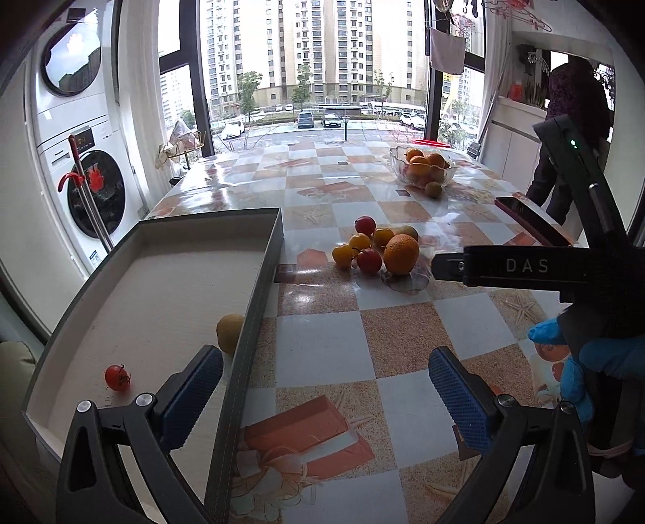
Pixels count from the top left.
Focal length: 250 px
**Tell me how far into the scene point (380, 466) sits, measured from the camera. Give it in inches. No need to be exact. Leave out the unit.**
4

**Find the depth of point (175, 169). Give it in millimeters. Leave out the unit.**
1376

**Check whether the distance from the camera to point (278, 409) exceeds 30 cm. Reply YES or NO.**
NO

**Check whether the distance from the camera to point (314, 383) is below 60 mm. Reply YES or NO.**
NO

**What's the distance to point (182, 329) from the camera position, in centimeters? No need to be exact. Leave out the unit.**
18

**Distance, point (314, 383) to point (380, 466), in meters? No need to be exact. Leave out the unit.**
0.07

